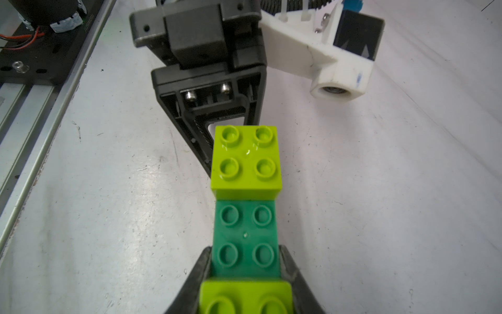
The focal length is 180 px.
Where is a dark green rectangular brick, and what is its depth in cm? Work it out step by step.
Position in the image: (244, 219)
Opposite edges: (213, 238), (277, 239)
Size in pixels = sqrt((277 - 213)**2 + (239 - 238)**2) = 64 px
Physical size ~ 2.9 cm
Distance from the camera = focal length * physical size / size in pixels = 180 * 2.9 / 64 = 8.2 cm
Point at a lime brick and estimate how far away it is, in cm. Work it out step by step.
Position in the image: (246, 161)
Opposite edges: (212, 162), (279, 162)
Size in pixels = 279 - 212 = 67 px
Physical size ~ 3.1 cm
Distance from the camera = focal length * physical size / size in pixels = 180 * 3.1 / 67 = 8.3 cm
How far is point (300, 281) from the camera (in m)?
0.069
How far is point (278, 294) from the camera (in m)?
0.063
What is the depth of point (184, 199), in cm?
16.5
